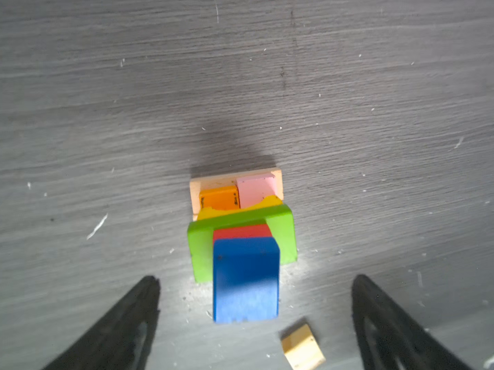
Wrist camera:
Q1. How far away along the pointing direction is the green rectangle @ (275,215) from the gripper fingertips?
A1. Around 43 mm to go.

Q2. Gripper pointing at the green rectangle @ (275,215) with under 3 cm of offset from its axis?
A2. Yes

